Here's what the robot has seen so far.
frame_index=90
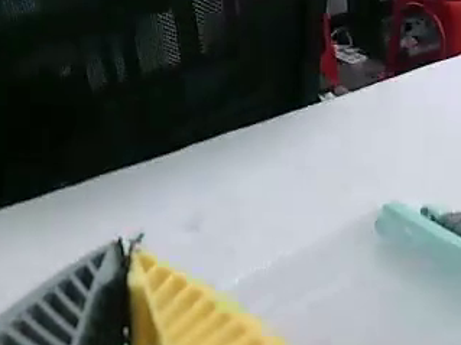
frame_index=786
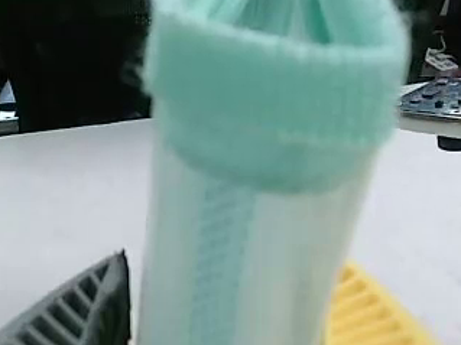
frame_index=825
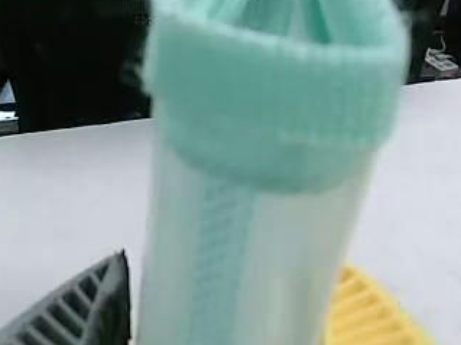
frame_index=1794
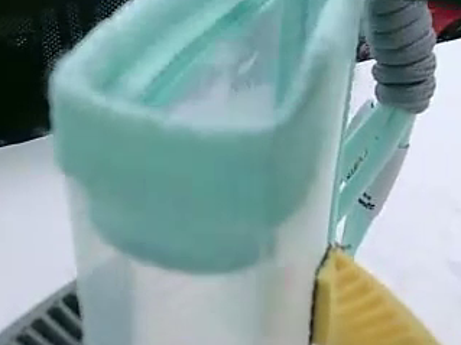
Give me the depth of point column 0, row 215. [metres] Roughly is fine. 0.40
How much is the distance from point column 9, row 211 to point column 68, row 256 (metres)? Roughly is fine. 0.06
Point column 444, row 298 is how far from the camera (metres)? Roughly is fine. 0.34
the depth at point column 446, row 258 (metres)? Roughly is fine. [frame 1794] 0.36
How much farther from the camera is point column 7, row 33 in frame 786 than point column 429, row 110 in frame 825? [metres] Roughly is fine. 0.08
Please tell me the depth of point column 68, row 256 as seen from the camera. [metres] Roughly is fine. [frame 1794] 0.37
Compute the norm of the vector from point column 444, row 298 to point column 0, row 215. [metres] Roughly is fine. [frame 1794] 0.26
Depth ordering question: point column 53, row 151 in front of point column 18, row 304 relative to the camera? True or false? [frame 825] False.
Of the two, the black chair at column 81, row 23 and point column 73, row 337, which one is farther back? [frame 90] black chair at column 81, row 23
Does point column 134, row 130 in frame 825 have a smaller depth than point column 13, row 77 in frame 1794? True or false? True.
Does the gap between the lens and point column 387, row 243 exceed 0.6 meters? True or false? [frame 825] False.
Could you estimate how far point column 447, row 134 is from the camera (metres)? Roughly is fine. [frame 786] 0.24
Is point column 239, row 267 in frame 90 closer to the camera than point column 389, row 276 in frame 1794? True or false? False.
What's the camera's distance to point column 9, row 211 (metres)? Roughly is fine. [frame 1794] 0.40
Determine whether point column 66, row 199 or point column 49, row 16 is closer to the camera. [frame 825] point column 66, row 199
